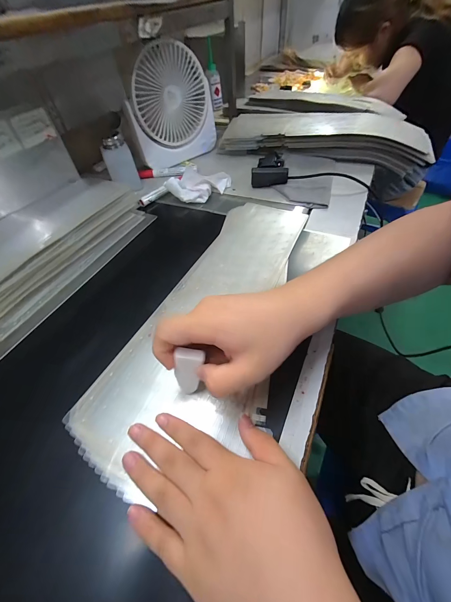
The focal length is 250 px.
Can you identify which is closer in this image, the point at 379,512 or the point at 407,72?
the point at 379,512

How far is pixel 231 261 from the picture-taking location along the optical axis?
36.6cm

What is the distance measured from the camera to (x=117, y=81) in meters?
0.593

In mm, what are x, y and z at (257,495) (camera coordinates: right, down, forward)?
(21, 127, 166)

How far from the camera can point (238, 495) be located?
169 mm

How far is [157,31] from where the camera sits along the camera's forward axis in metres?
0.390

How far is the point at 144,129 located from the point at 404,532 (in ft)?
2.483

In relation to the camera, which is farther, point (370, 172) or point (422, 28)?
point (422, 28)

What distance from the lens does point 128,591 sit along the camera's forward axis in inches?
7.95

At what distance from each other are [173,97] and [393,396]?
2.488 feet

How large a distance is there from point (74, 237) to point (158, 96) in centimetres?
35.0

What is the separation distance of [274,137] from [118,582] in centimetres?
71.5

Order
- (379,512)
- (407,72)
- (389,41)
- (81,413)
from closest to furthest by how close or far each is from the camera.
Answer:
1. (81,413)
2. (379,512)
3. (407,72)
4. (389,41)

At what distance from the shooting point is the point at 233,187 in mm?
518

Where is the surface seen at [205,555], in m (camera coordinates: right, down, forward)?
(-0.013, 0.161, 0.160)

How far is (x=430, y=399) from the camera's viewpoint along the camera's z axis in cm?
39.2

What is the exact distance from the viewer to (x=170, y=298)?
33.2 centimetres

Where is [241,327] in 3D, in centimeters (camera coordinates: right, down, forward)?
(1.3, 2.0, 19.5)

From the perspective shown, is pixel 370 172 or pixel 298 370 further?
pixel 370 172

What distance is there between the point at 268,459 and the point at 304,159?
1.923 feet

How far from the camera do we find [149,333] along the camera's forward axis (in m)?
0.299

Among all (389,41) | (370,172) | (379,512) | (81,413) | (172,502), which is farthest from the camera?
(389,41)

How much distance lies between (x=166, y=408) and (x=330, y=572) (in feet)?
0.524
